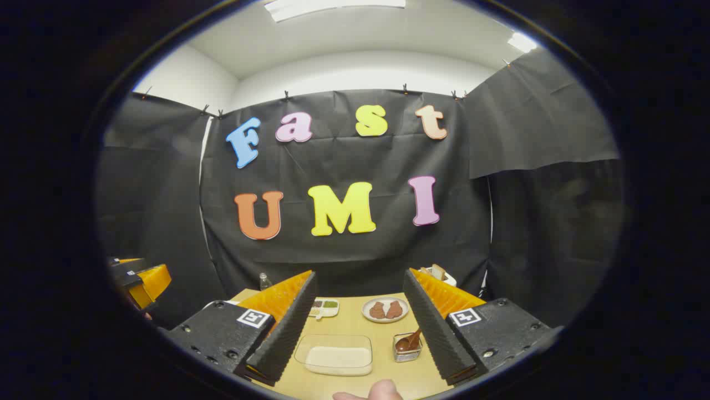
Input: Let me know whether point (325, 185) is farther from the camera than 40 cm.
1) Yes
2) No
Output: 1) Yes
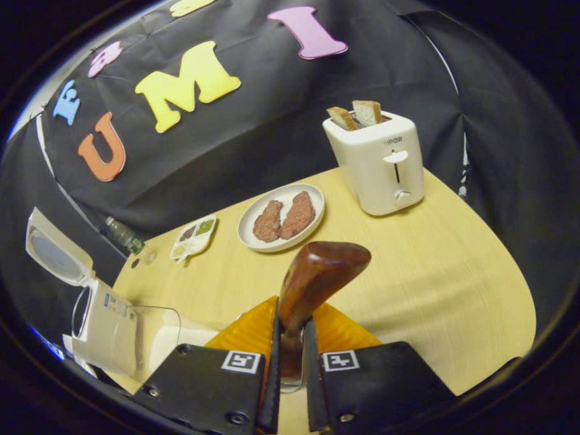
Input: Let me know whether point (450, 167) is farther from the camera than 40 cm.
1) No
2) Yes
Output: 2) Yes
